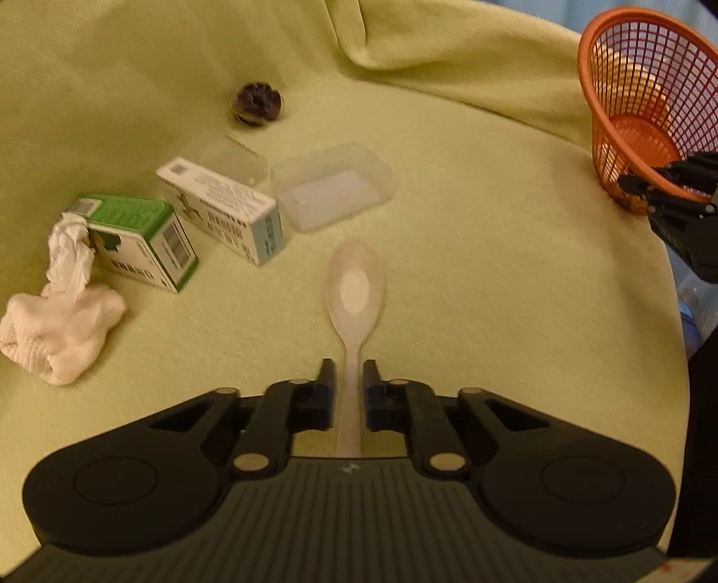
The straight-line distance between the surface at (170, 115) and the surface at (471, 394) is 0.32 metres.
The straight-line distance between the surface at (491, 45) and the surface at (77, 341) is 0.57 metres.
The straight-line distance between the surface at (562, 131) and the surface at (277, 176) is 0.43 metres.
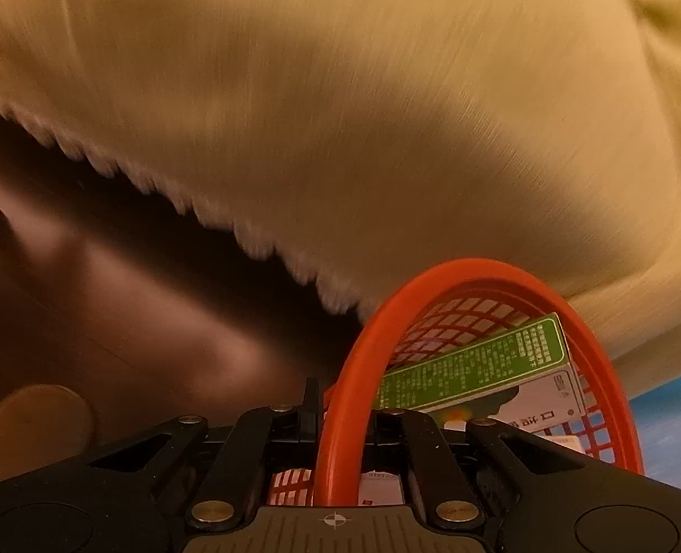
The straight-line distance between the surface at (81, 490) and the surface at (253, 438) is 0.04 metres.
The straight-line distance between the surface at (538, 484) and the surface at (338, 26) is 0.25 metres.
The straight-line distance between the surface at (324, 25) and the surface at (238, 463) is 0.24 metres.
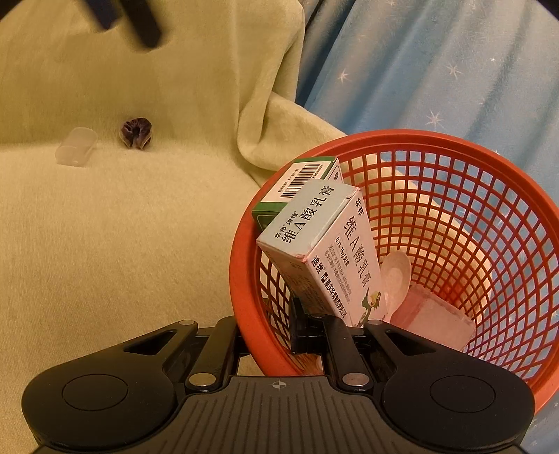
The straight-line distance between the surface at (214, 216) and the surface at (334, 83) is 0.34 metres.
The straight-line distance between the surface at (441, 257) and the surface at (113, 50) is 0.49 metres.
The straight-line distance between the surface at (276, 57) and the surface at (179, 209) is 0.31 metres.
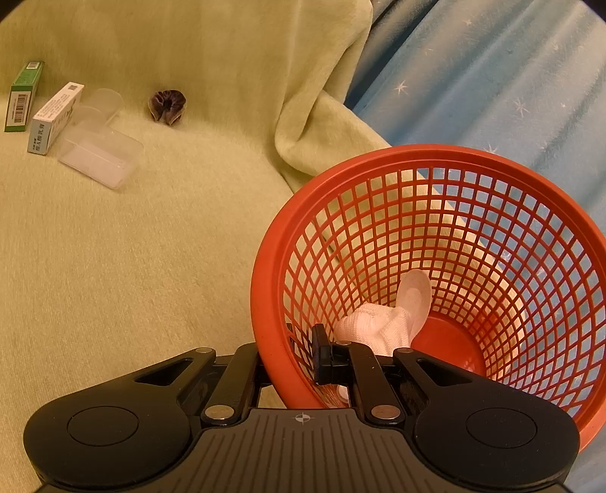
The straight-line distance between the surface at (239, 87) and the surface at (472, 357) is 0.50 metres.
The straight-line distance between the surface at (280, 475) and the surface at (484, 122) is 0.73 metres.
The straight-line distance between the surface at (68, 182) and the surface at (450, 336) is 0.43 metres.
